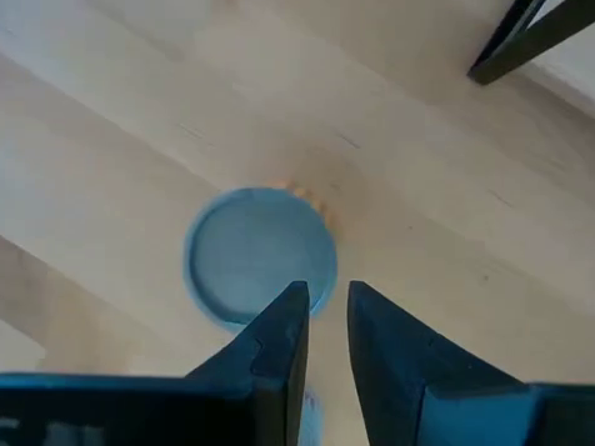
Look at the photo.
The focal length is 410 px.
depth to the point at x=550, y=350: 21.9 cm
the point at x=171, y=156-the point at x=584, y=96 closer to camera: The point at x=584, y=96
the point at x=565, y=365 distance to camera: 22.0 cm
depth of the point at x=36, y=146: 22.7 cm
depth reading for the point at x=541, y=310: 21.7 cm
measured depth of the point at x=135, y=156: 22.3 cm
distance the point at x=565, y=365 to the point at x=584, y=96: 14.4 cm
